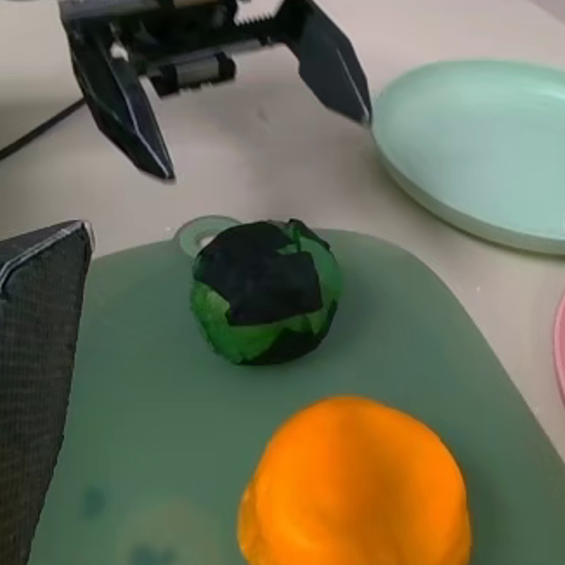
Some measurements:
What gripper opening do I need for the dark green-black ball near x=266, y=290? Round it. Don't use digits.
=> Six centimetres
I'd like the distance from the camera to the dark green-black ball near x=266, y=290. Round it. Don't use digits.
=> Twenty-seven centimetres
